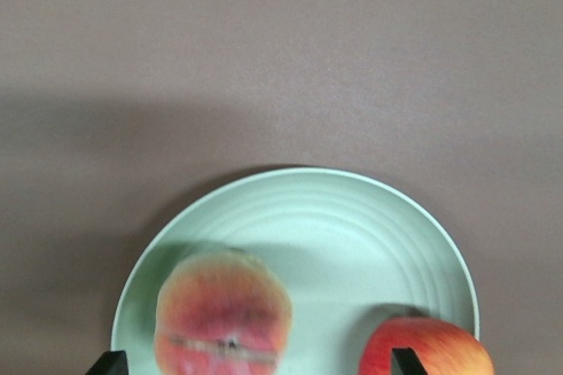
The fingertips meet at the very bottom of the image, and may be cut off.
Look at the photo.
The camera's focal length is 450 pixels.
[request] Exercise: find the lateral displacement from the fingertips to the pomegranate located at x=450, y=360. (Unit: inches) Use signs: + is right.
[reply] +4
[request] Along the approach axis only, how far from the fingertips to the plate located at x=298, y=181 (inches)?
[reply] 4
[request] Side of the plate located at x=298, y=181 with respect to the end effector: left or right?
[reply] right
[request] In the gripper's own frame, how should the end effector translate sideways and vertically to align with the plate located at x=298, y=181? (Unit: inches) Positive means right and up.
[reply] [+1, +2]
